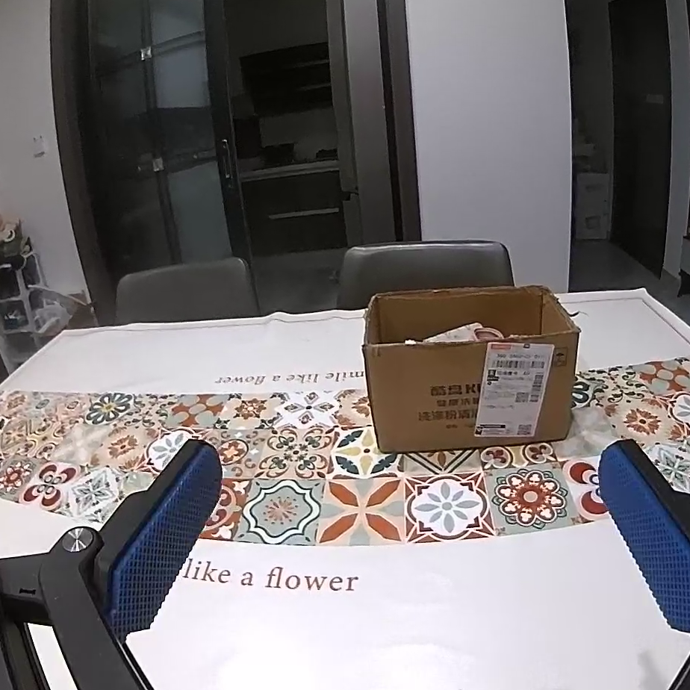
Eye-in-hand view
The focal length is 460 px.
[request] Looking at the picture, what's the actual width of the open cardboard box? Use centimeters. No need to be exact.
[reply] 23 cm
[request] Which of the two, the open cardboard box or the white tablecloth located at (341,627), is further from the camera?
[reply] the open cardboard box
